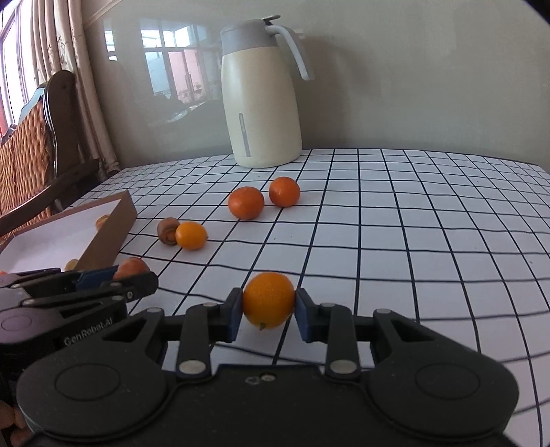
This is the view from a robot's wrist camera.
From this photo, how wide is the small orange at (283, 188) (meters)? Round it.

0.04 m

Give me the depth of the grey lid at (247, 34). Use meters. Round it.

0.32 m

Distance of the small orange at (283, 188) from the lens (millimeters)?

300 mm

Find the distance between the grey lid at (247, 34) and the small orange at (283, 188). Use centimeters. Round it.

27 cm

